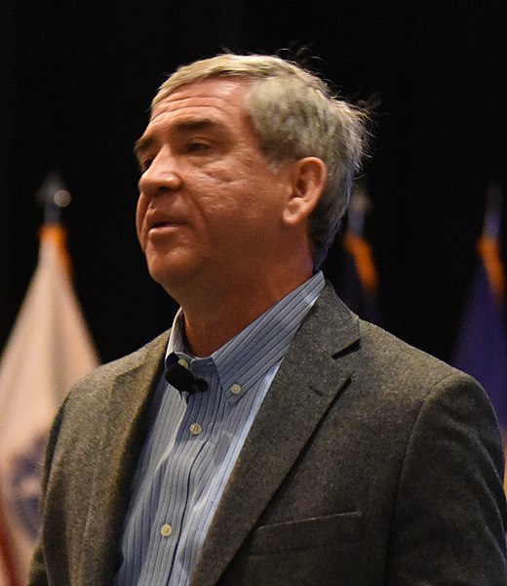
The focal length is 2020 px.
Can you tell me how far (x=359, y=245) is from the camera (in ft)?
25.2

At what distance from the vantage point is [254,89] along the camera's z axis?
12.0 feet

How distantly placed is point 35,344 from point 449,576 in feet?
13.9

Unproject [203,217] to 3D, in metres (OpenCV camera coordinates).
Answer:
(-0.09, -0.13, 3.44)

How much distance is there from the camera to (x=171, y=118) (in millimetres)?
3623

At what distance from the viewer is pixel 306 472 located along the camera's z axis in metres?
3.10

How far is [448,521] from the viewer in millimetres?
2975

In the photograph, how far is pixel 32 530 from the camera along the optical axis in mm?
6516

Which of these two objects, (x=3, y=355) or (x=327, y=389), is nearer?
(x=327, y=389)

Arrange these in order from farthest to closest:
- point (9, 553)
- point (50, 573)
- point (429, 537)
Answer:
point (9, 553) > point (50, 573) > point (429, 537)

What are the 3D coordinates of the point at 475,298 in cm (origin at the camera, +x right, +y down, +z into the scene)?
(84, 2, 760)

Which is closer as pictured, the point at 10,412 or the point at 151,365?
the point at 151,365

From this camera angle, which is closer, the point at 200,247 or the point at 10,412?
the point at 200,247

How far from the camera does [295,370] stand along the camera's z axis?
3311 millimetres

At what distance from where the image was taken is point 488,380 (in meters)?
7.44

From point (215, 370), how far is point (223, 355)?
0.12 ft

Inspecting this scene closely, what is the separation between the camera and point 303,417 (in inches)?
126

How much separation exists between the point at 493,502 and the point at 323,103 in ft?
3.35

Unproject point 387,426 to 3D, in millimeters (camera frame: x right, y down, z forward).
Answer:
(207, 205, 3105)

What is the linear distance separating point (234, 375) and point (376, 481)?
48cm

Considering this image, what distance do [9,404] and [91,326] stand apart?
1.28 meters

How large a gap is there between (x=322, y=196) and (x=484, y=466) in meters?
0.87

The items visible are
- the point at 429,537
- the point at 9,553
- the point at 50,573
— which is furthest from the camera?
the point at 9,553
